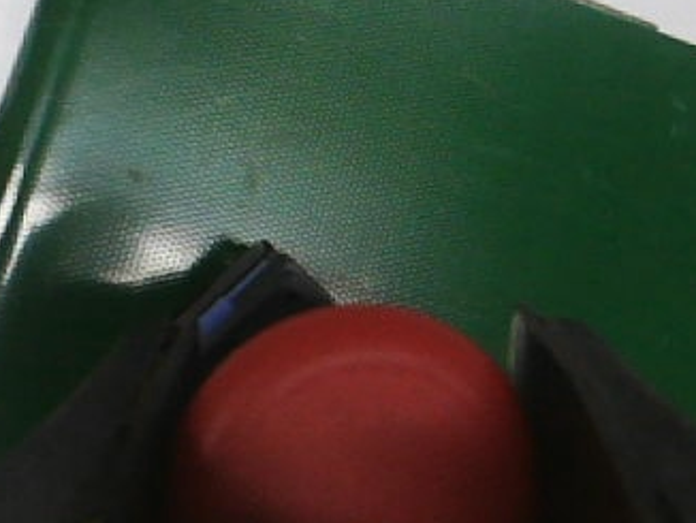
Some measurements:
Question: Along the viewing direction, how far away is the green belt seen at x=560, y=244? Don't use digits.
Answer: twenty centimetres

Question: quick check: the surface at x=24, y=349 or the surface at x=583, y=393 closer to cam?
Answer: the surface at x=583, y=393

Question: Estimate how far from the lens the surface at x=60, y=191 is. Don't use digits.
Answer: seventeen centimetres

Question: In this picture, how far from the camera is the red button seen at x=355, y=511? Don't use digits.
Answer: ten centimetres

